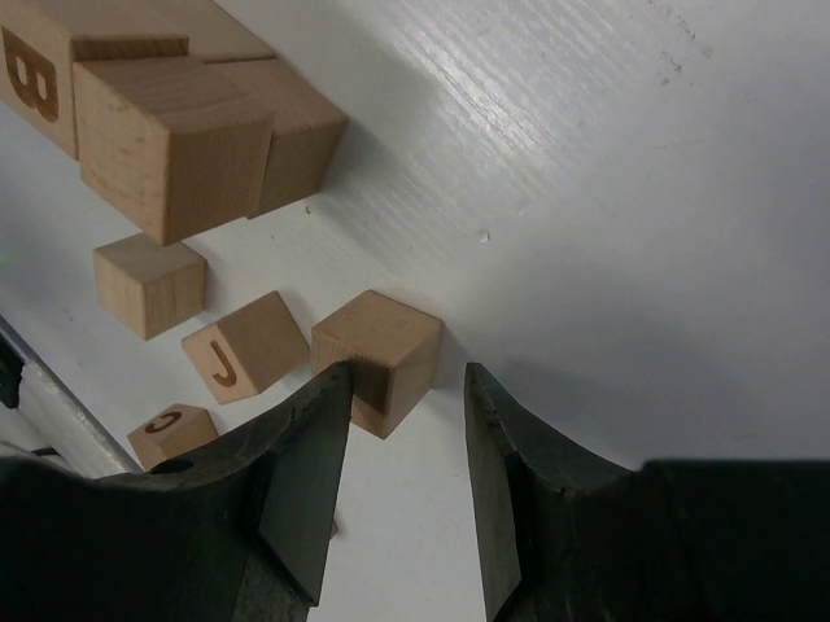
Looking at the plain block at (391, 340) and the lettered block at (243, 353), what sits nearer the lens is the plain block.
In reality, the plain cube at (174, 139) is 42 millimeters wide.
Measured across, the lettered block at (243, 353) comes to 40 millimeters.
